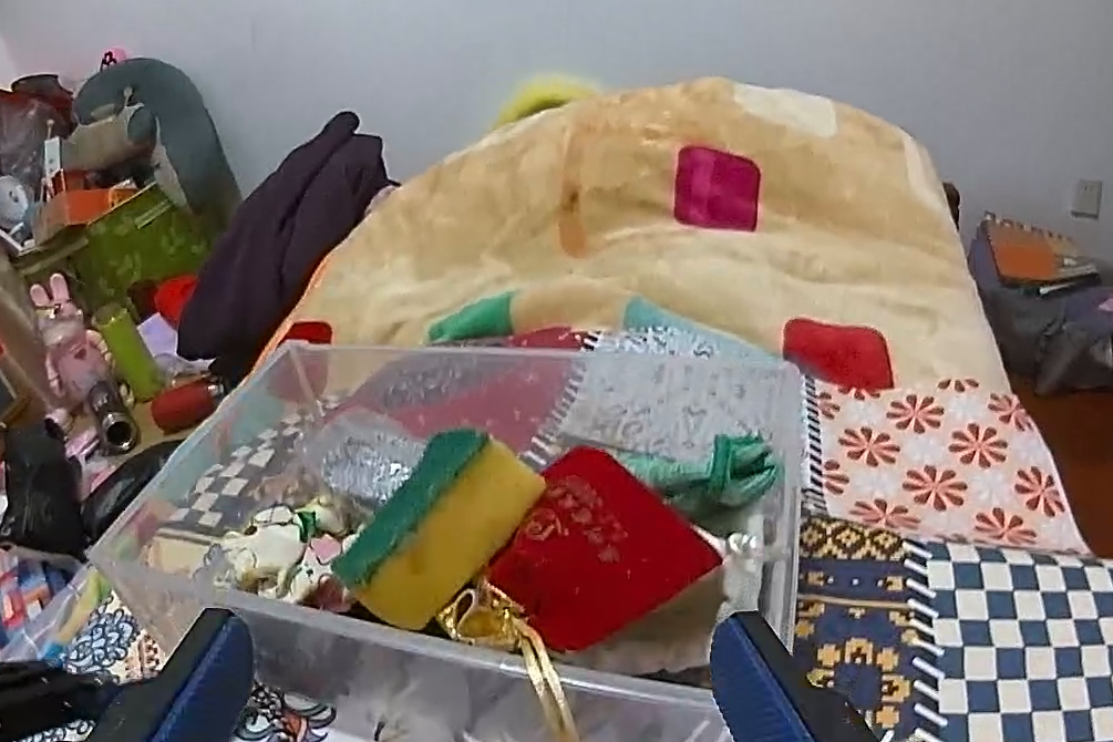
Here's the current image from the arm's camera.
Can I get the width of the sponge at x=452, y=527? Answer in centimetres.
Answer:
3.8
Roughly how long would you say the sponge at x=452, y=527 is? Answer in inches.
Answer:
2.6
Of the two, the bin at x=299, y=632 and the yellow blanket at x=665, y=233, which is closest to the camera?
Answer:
bin
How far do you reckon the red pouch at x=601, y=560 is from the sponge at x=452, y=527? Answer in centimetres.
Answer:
4.6
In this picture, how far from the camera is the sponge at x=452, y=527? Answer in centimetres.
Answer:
20.7
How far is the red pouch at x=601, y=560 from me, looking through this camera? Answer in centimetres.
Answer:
20.2
